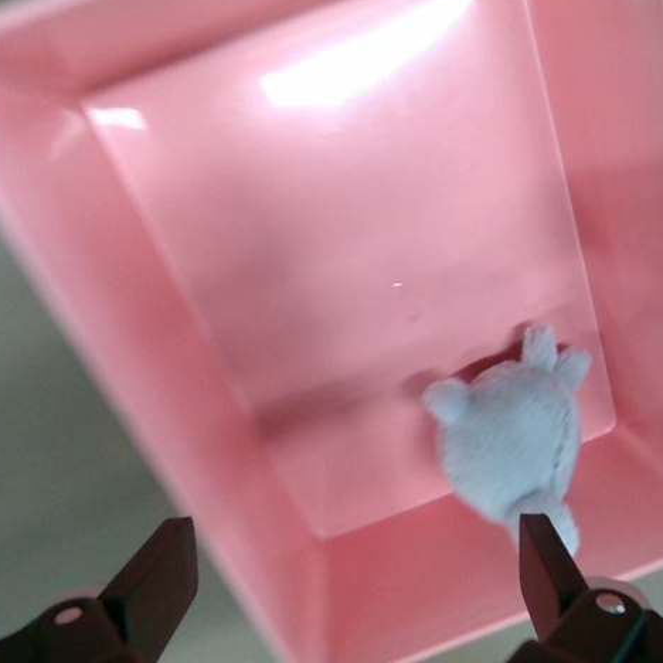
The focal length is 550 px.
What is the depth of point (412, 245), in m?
0.305
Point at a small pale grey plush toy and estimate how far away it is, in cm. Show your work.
Pixel: (509, 425)
Edges: (440, 432), (580, 441)
Span in pixels = √((580 - 440)² + (441 - 432)²) = 140 px
Real span ≈ 7.7 cm
Depth = focal length · real span / span in pixels = 550 · 7.7 / 140 = 30.2 cm
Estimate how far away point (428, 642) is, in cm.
28.7
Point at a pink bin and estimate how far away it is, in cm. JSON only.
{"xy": [285, 201], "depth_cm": 28.6}
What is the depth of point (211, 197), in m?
0.281
